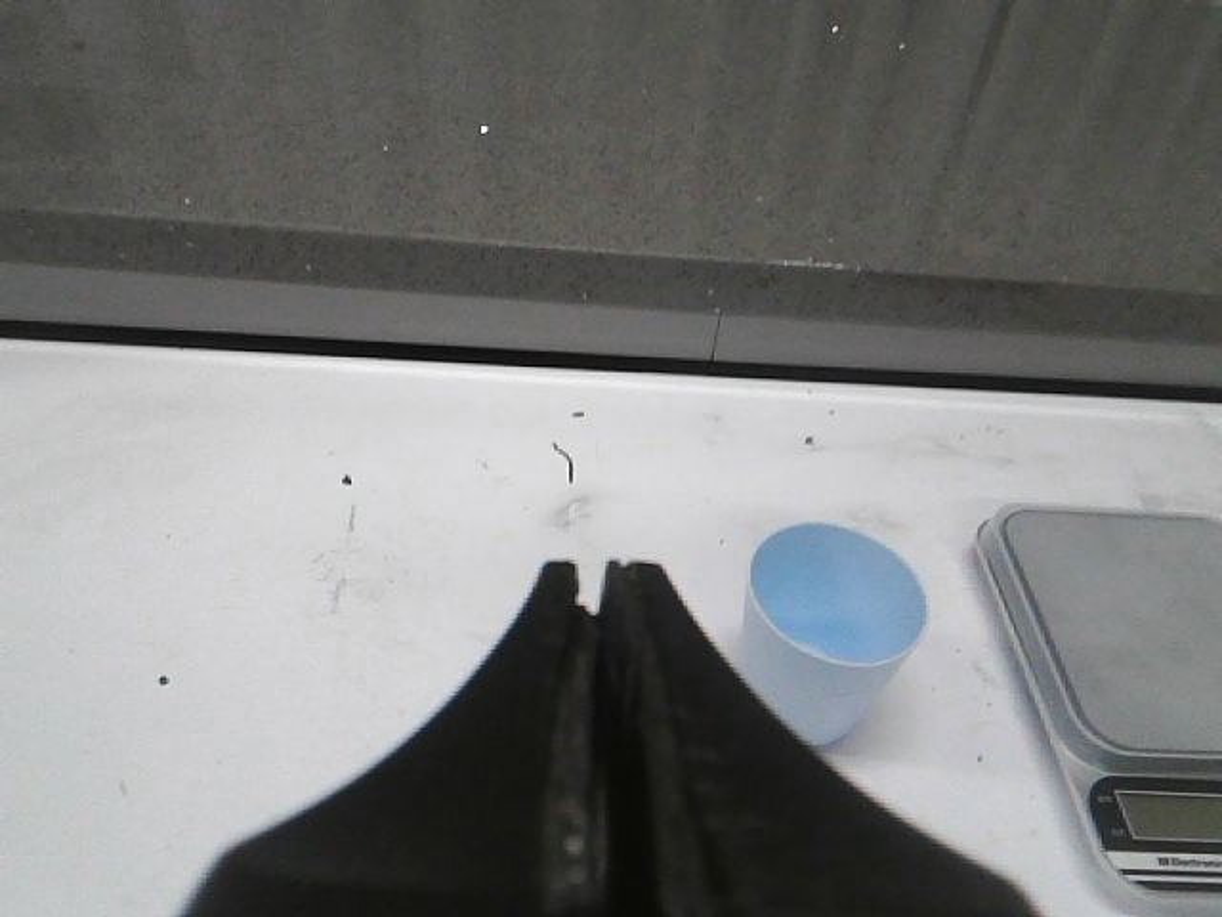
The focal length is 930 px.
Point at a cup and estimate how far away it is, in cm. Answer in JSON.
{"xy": [833, 616], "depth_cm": 45.6}
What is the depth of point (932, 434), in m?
0.609
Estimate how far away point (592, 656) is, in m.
0.107
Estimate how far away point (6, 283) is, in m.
0.589
